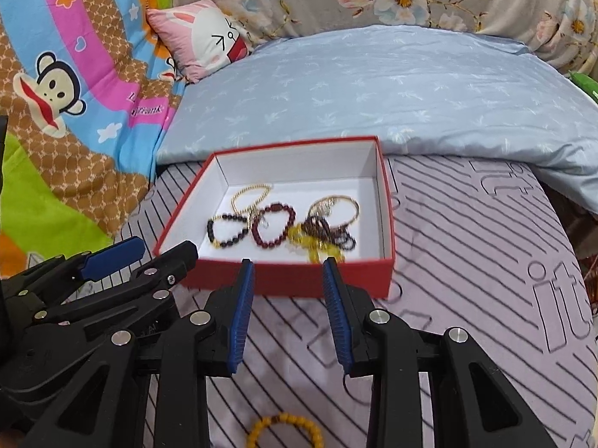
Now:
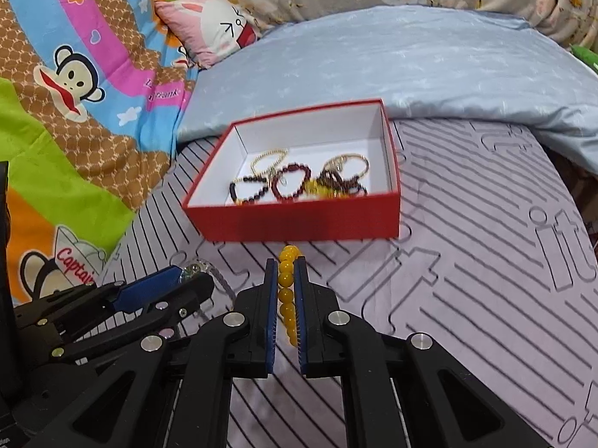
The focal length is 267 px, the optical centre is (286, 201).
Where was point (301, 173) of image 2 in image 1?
[285, 215]
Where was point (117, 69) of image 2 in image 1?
[100, 79]
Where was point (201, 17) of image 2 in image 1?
[193, 28]
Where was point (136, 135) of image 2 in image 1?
[114, 154]
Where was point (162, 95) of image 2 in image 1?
[145, 110]
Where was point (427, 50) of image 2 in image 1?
[426, 76]
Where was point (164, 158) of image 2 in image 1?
[143, 181]
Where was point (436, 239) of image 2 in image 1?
[427, 300]
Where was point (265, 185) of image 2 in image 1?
[245, 226]
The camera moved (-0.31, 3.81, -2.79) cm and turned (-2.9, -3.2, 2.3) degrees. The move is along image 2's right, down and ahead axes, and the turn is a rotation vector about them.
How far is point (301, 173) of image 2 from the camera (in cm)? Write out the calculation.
Same point in image 1: (285, 215)
Lens distortion: small
With the camera's turn undone = (285, 215) rotated by (2.9, 3.2, -2.3) degrees = (300, 201)
Parallax in y = 201 - 173 = 28 px
Pixels from centre = 201 - 201 = 0 px
Depth = (focal length * move down - pixels from centre * move ahead) / parallax = (267 * 3.81 - 0 * (-2.79)) / 28 = (1017.27 - 0) / 28 = 1017.27 / 28 = 36.3 cm
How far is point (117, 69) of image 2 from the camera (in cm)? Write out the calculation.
Same point in image 1: (100, 79)
Lens distortion: too large to triangulate
Depth by eye ~ 54.5 cm
